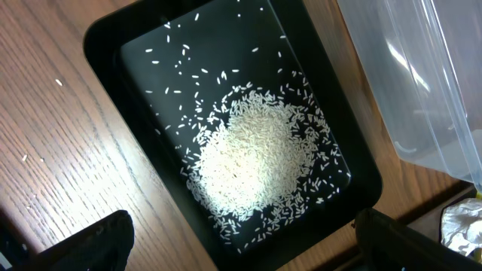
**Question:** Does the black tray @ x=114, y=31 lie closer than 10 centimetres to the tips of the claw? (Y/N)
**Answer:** N

